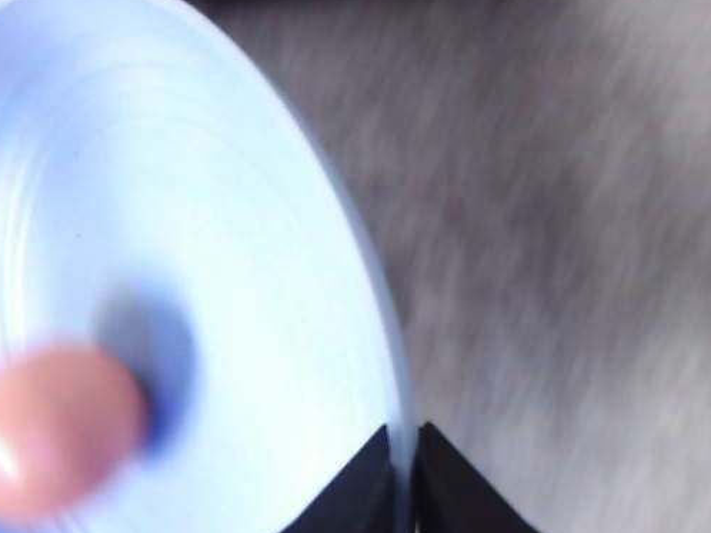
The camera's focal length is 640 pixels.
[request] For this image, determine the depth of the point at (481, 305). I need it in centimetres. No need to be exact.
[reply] 18 cm
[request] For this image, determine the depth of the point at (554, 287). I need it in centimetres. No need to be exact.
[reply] 17 cm
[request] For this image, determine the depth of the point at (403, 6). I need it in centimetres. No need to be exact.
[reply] 20 cm
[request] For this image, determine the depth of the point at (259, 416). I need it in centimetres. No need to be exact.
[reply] 16 cm
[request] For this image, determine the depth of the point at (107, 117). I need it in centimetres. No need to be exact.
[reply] 17 cm
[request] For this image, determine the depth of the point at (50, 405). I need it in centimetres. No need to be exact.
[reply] 17 cm
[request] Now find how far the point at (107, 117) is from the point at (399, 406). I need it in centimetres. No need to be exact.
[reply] 12 cm
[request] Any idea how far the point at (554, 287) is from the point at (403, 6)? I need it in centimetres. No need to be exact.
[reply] 10 cm
